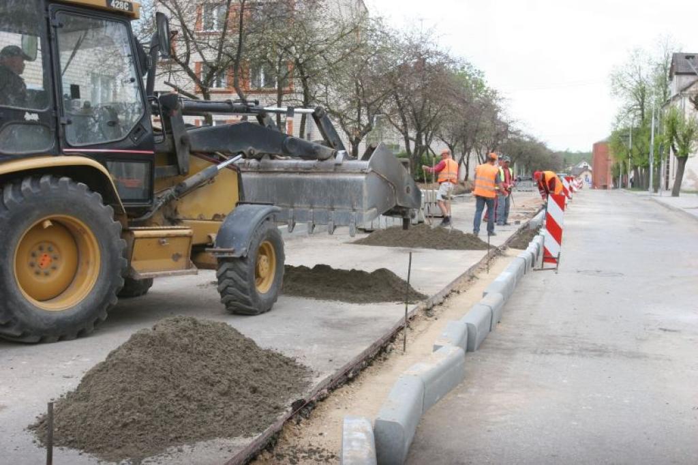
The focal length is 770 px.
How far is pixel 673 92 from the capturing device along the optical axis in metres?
77.6

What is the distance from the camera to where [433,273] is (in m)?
11.2

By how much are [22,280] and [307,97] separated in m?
13.4

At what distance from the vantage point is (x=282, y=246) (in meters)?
8.30

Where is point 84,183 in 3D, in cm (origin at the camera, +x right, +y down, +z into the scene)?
(-229, -42, 665)

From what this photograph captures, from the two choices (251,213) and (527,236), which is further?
(527,236)

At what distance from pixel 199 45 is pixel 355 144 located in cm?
846

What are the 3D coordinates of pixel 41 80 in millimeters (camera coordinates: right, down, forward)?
(-2479, -1230, 6203)

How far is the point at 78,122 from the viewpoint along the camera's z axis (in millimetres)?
6512

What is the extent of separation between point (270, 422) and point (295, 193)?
5.18 m

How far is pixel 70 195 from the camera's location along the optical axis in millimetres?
6176

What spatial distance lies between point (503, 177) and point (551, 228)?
8503mm

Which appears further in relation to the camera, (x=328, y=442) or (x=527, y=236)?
(x=527, y=236)

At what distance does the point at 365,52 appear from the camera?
22.0 m

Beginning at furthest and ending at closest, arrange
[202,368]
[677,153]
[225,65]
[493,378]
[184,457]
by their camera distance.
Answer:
[677,153] → [225,65] → [493,378] → [202,368] → [184,457]

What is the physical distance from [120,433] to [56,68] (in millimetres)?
3544

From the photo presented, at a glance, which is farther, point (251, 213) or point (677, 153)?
point (677, 153)

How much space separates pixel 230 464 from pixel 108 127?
4024 millimetres

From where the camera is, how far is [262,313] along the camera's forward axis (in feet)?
25.8

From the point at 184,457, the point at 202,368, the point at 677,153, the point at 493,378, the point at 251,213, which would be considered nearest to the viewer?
the point at 184,457

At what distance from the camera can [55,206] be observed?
6.06m

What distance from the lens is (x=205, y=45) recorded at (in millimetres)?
17125

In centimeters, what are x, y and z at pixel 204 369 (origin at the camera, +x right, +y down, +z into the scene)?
(-90, 85, 476)
